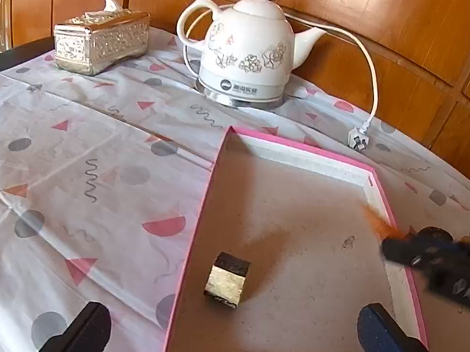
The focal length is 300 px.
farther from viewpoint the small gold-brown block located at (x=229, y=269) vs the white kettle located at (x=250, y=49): white kettle
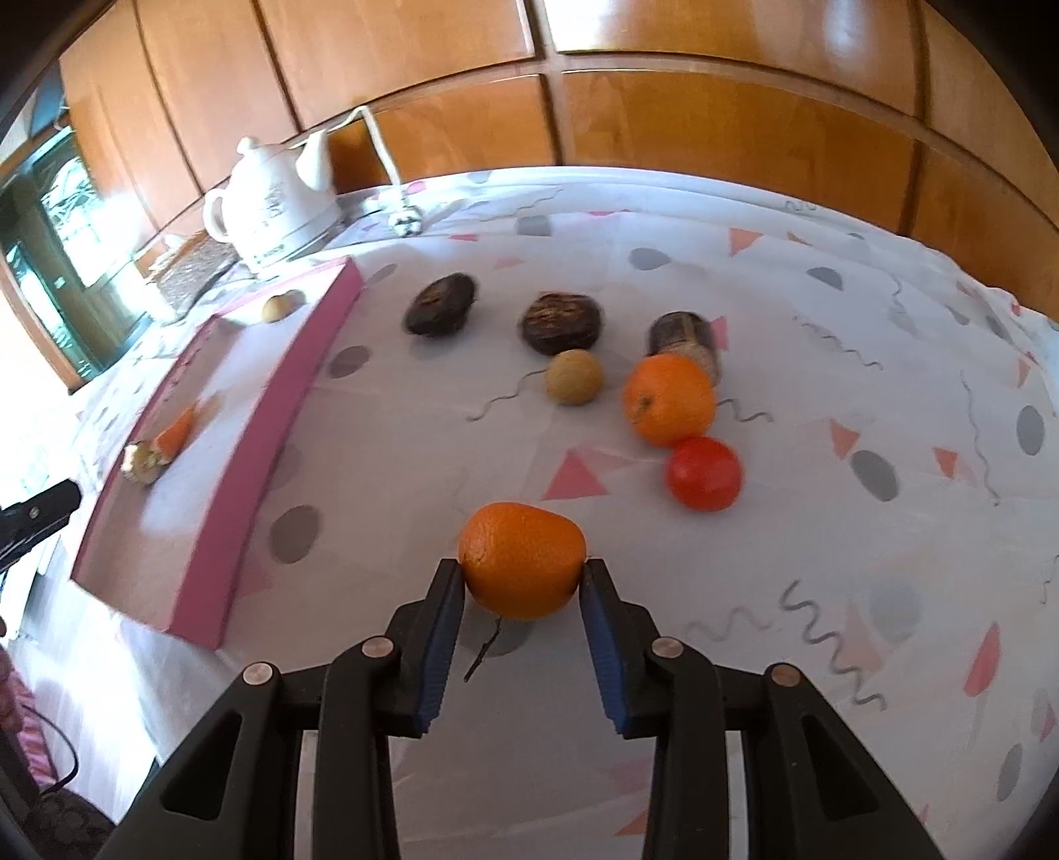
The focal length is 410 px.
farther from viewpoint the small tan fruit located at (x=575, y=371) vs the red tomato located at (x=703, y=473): small tan fruit
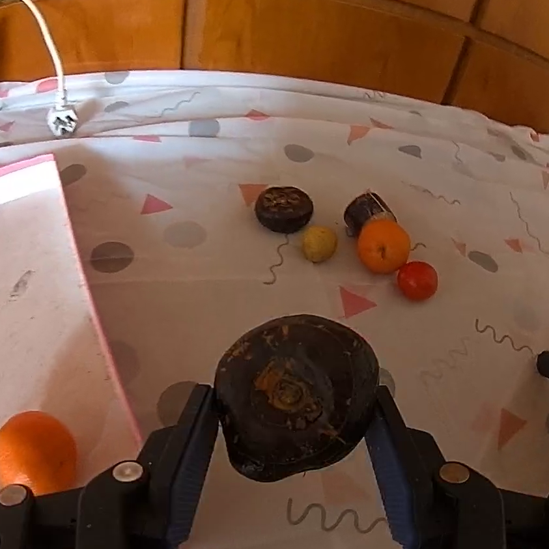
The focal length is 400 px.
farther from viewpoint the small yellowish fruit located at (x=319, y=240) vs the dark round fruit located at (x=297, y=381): small yellowish fruit
